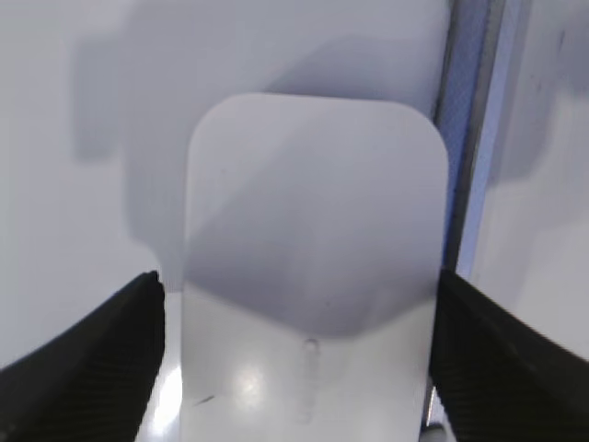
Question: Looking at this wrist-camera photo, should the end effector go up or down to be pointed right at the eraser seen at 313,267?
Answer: up

